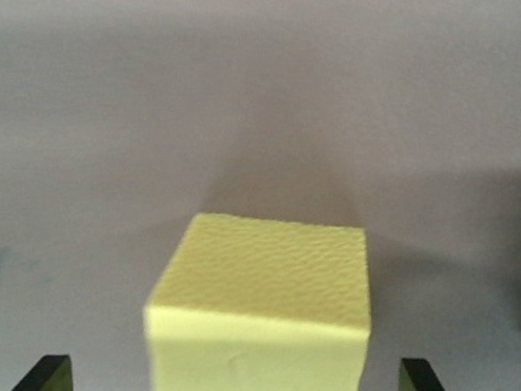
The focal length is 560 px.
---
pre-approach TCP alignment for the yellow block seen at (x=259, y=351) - Right by 0.007 m; up by 0.018 m
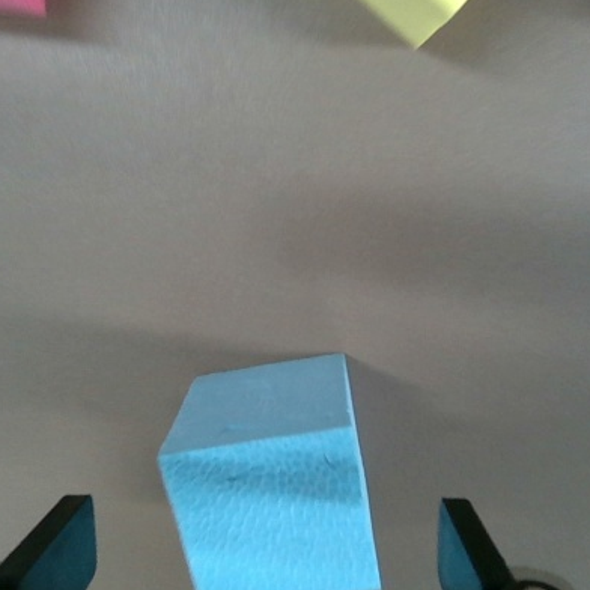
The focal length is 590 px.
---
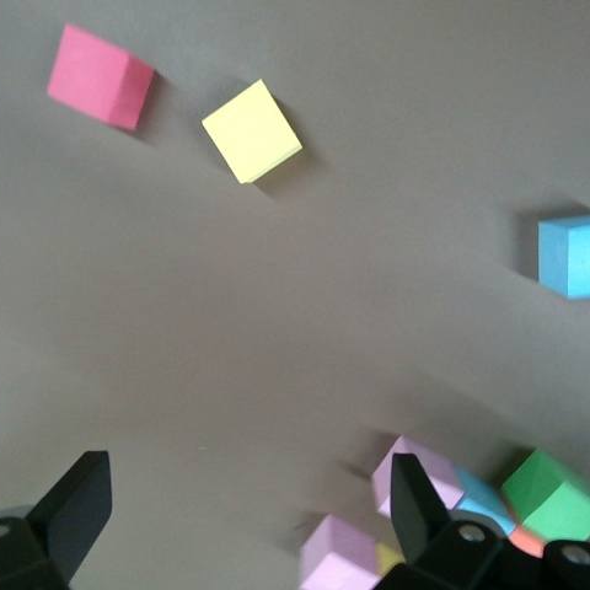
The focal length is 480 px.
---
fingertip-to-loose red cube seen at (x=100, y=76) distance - 0.373 m
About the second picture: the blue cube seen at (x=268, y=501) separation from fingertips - 0.014 m
